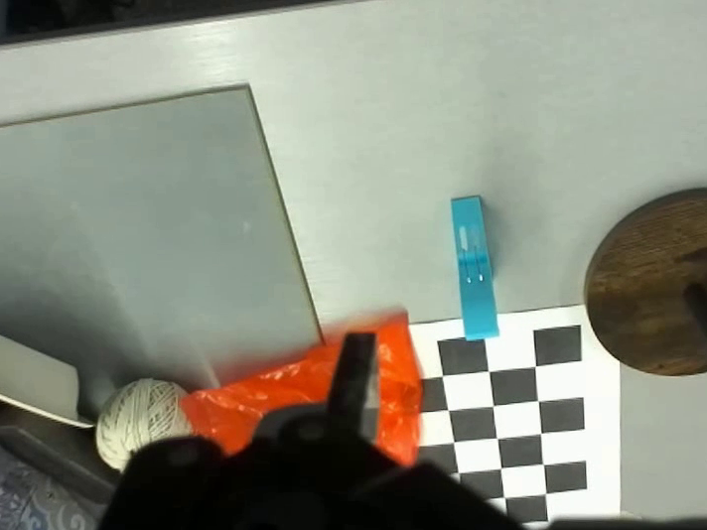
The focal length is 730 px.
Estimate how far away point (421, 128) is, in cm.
51.4
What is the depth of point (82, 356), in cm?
63.1
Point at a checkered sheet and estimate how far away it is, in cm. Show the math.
Pixel: (522, 421)
Edge pixels: (423, 425), (619, 408)
Apparent span = sqrt((619 - 423)^2 + (425 - 408)^2) = 197 px
Real span ≈ 17.6 cm
Depth = focal length * real span / apparent span = 730 * 17.6 / 197 = 65.2 cm
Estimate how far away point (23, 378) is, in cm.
52.5
